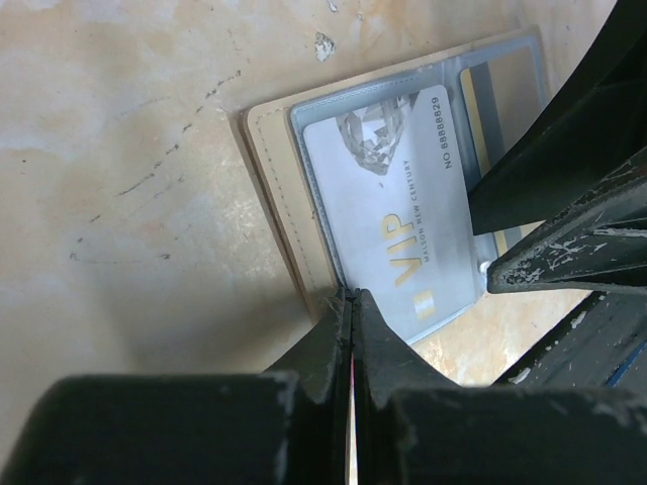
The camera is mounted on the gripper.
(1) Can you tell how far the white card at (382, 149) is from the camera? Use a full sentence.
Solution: The camera's distance to the white card at (382, 149) comes out to 145 mm.
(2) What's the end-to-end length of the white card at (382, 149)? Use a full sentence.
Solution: In the real world, the longest dimension of the white card at (382, 149) is about 86 mm.
